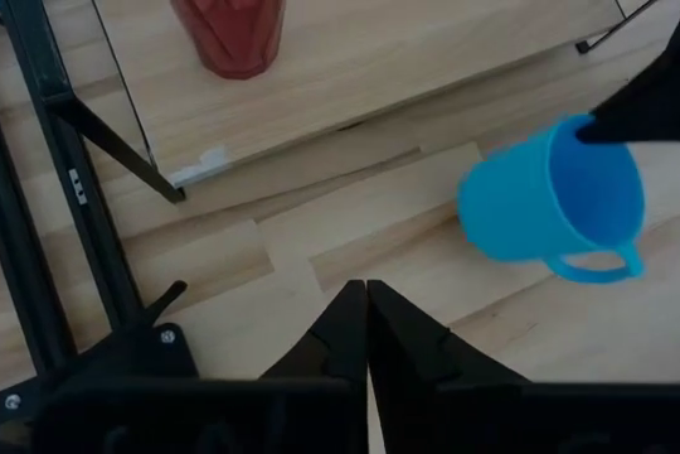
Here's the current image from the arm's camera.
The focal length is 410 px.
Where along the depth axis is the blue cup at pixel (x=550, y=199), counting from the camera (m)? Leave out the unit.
0.230
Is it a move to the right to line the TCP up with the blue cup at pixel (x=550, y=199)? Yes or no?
Yes.
